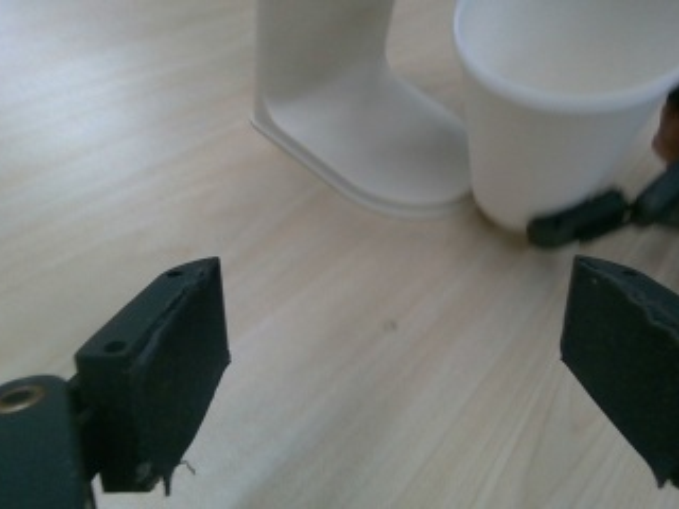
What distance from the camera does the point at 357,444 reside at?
0.525 ft

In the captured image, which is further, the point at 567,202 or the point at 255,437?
the point at 567,202

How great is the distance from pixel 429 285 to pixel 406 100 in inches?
5.30

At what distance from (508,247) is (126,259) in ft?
0.59

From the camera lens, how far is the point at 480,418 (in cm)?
17.1

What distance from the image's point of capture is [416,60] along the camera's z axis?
34.1 centimetres

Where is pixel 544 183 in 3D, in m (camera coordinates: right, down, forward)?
(0.083, -0.029, 0.184)

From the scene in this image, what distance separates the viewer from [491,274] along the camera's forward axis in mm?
218

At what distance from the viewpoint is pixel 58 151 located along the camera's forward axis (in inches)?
9.12

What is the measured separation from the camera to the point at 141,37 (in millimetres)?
310

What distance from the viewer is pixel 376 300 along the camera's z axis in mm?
200

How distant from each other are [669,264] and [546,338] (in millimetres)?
99

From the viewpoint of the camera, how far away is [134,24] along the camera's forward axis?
319 millimetres

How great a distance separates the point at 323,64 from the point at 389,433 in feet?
0.65

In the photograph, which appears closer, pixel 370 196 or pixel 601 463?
pixel 601 463

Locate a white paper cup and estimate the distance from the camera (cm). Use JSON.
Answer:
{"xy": [569, 117], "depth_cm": 15.4}

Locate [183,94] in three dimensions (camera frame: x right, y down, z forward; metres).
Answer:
(-0.093, -0.096, 0.276)
